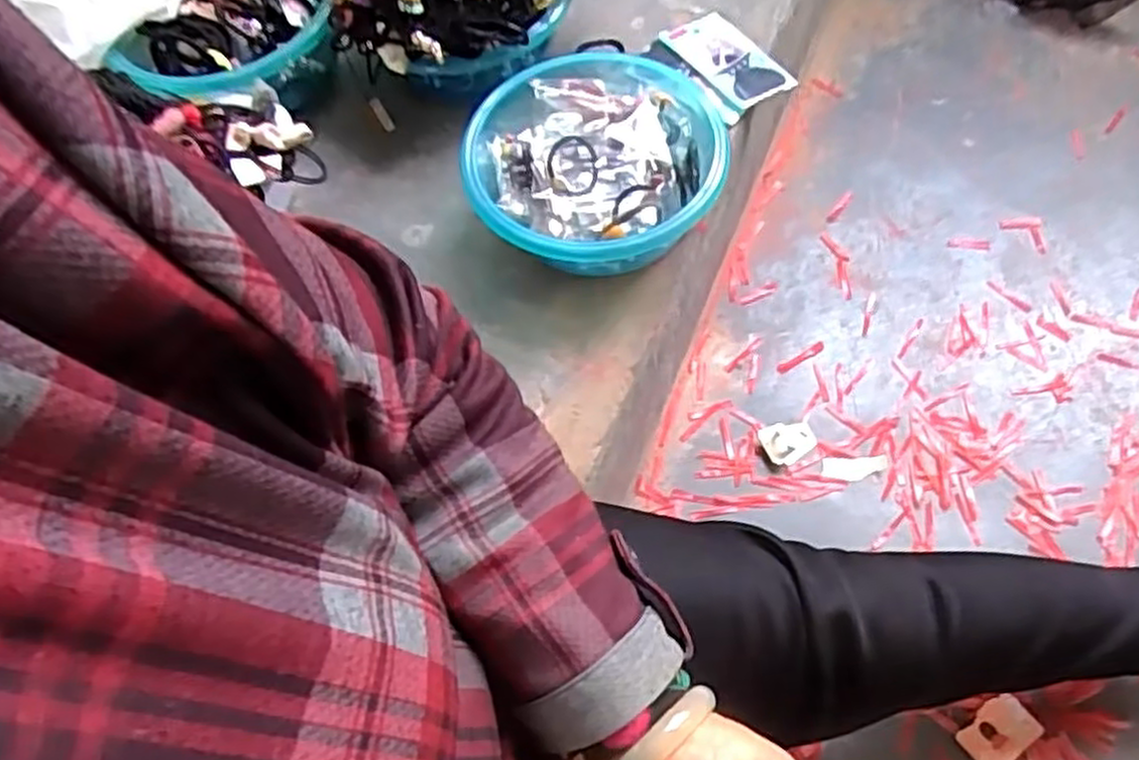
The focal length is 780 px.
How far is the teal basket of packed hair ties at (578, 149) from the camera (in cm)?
70.2
